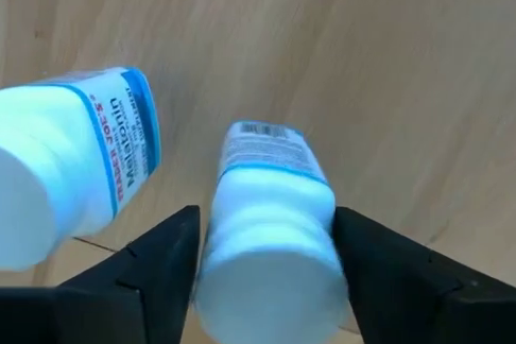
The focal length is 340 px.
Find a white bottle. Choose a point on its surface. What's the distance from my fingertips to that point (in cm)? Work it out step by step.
Where the fingertips would meet: at (268, 226), depth ≈ 11.0 cm
White bottle: at (32, 169), depth ≈ 8.2 cm
Forward = object depth − fingertip depth = 8.2 − 11.0 = -2.8 cm
Right of the fingertips ≈ -5.9 cm
Down from the fingertips ≈ -1.8 cm
Distance = √(forward² + right² + down²) = √((-2.8)² + (-5.9)² + (-1.8)²) = 6.8 cm
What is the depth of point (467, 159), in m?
0.153
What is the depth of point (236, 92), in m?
0.153
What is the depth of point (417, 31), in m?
0.137
